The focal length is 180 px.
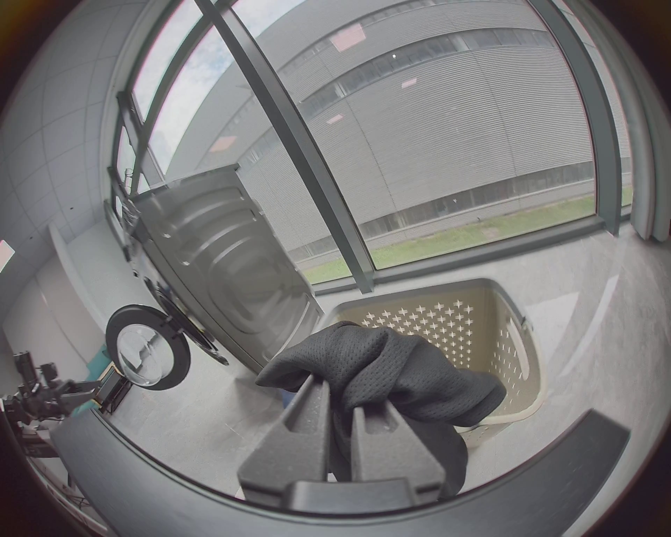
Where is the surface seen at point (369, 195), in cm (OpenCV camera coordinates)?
(16.7, -35.9, 85.1)

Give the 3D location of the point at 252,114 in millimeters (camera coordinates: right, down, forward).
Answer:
(-437, -804, 721)

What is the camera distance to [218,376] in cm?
93.3

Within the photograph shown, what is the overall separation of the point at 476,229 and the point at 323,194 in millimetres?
767

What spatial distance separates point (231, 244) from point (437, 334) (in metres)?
0.605

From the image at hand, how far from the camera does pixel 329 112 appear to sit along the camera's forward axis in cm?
67.1

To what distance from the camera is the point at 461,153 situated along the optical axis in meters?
0.601

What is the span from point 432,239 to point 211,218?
95.6 cm

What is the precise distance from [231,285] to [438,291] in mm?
515

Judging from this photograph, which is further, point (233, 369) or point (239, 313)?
point (233, 369)

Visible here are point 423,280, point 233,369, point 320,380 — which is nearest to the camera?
point 320,380

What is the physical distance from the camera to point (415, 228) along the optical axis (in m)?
0.869

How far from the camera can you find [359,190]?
0.854 metres

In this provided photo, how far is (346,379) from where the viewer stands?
0.069 m

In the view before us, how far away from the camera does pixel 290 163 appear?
0.839 m

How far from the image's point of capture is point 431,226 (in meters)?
0.835

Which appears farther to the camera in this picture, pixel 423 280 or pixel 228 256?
pixel 423 280

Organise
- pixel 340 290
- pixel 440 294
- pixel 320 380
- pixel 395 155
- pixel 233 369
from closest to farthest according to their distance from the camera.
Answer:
pixel 320 380, pixel 440 294, pixel 233 369, pixel 395 155, pixel 340 290

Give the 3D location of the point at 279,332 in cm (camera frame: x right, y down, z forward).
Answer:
(-18.7, 21.5, 57.0)

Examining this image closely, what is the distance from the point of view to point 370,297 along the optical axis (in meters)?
0.399

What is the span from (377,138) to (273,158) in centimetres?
54.1

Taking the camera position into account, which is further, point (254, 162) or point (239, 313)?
point (254, 162)

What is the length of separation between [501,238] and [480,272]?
0.251 m
